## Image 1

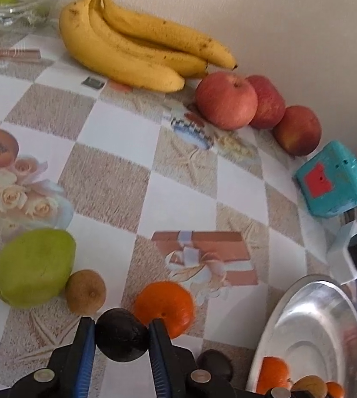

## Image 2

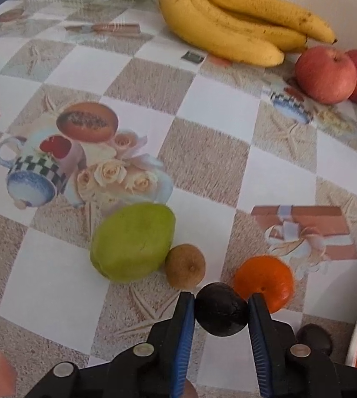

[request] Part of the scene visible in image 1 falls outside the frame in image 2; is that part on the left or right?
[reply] right
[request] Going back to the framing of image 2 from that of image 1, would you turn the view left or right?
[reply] left
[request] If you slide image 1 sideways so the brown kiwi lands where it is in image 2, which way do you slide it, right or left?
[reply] right
